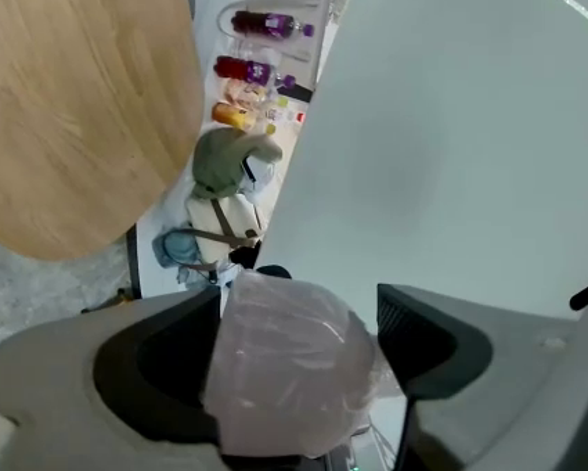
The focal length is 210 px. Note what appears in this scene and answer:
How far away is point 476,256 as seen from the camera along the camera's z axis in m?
0.638

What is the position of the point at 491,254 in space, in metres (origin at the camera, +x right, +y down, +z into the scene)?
(0.736, 0.112, 0.615)

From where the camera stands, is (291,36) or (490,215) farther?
(490,215)

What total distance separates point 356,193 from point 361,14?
65.2 cm

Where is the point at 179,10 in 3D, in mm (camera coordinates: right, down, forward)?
(-227, -393, 218)

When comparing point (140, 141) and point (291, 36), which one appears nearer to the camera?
point (140, 141)

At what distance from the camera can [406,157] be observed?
23.20 inches

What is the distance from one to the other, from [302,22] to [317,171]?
1.537 feet

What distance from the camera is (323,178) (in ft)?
2.284

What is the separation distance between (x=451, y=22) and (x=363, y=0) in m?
0.331

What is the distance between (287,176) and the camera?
0.731m

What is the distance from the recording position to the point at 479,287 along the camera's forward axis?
0.679 metres

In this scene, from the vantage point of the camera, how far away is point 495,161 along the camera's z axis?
1.625ft

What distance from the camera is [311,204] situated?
745 millimetres

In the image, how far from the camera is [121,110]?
26.1 cm

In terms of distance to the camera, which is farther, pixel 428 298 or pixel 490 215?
pixel 490 215

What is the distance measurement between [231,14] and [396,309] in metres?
0.741
